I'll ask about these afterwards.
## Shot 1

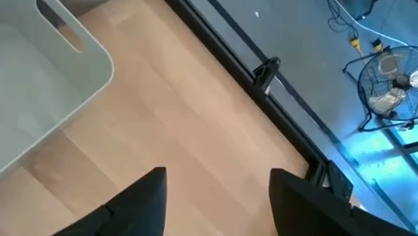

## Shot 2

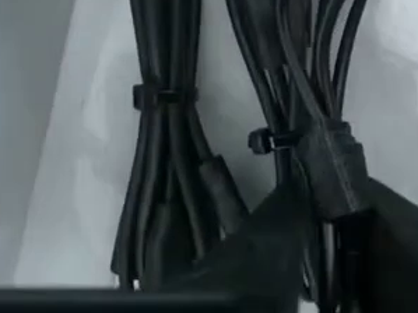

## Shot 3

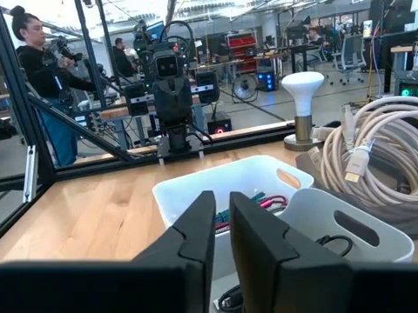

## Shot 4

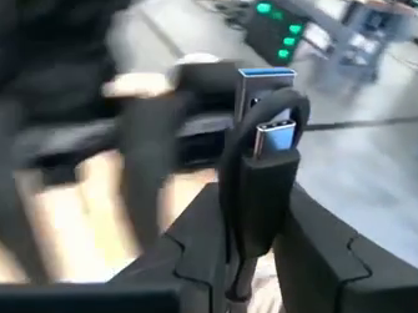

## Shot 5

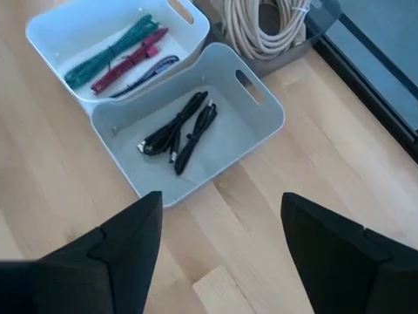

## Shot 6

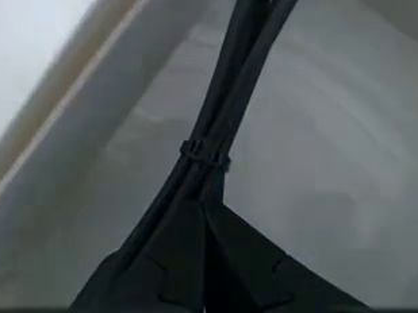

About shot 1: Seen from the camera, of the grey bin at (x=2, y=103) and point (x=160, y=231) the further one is the grey bin at (x=2, y=103).
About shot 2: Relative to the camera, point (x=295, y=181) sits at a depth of 10.0 cm.
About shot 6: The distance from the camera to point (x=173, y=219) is 9.2 cm.
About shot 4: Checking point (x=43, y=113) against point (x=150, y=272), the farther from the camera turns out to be point (x=43, y=113).
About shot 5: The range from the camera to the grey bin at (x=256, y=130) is 40.0 cm.
